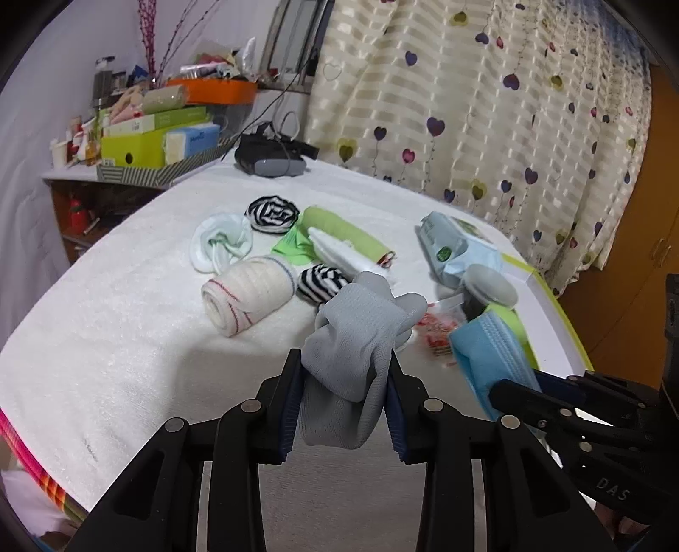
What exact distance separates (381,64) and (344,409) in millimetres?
823

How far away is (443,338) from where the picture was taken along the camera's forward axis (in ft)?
0.704

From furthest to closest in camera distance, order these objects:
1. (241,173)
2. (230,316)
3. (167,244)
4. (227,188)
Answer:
(241,173) → (227,188) → (167,244) → (230,316)

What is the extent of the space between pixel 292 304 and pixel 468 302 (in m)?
0.179

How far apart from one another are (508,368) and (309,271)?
176 millimetres

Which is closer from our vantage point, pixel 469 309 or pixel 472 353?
pixel 472 353

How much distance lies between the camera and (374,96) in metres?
0.601

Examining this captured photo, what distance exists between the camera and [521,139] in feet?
1.980

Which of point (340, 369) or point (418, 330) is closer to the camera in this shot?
point (340, 369)

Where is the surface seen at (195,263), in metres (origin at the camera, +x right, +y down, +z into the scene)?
(-0.143, -0.024, 0.230)

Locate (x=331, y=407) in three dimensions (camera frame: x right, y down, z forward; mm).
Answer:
(-3, 51, 104)

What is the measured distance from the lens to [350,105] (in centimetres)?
62.6

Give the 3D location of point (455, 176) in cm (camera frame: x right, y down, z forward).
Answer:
(37.3, -35.7, 72.5)

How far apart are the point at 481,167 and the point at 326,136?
52.7cm

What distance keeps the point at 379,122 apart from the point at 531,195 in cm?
64.6

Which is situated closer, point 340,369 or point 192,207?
point 340,369

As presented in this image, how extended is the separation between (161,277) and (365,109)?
27.60 inches

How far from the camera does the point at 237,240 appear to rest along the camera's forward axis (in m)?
0.249

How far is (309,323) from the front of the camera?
0.736 ft

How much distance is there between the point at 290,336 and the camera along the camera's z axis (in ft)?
0.686

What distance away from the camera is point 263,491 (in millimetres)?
114

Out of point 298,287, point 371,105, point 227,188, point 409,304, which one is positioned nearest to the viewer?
point 409,304

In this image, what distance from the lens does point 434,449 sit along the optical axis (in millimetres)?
62
